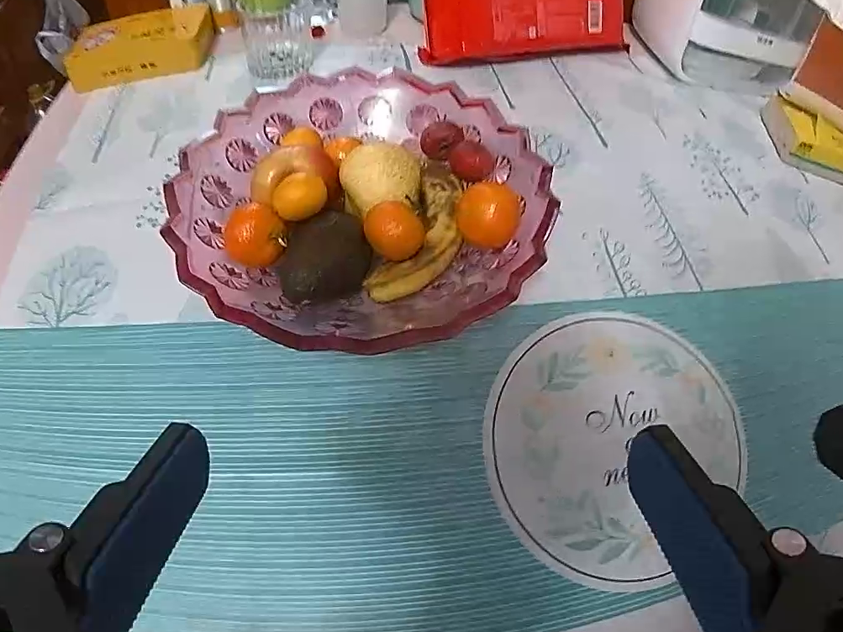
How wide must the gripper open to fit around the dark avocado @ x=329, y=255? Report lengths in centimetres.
6.2
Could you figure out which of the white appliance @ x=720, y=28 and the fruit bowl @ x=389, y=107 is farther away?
white appliance
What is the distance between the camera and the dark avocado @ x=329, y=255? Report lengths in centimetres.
32.5
